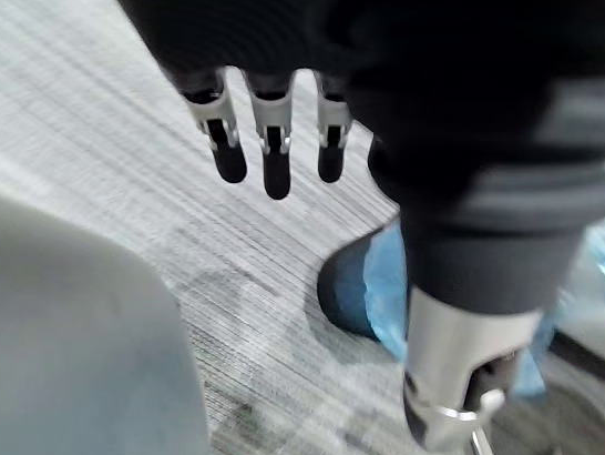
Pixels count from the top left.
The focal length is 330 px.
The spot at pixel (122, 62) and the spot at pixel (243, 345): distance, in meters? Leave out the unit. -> 0.512
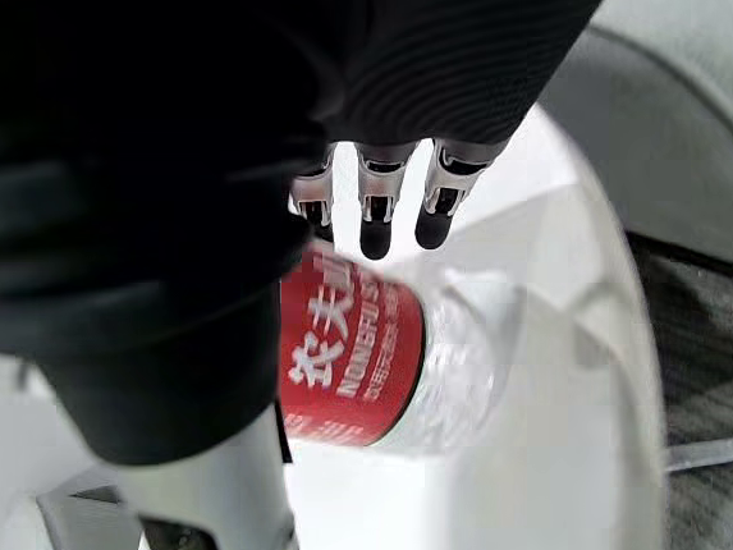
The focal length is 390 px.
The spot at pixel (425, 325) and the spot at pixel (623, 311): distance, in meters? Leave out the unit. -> 0.068
